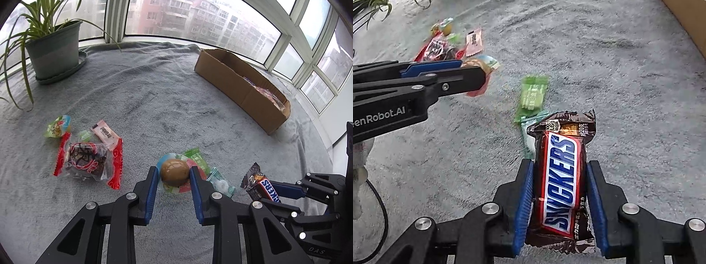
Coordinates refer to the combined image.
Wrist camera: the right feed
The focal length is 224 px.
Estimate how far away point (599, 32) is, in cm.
23.7
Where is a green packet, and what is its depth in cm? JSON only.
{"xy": [533, 92], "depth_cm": 20.0}
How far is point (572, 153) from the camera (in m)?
0.11
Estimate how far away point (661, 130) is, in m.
0.17
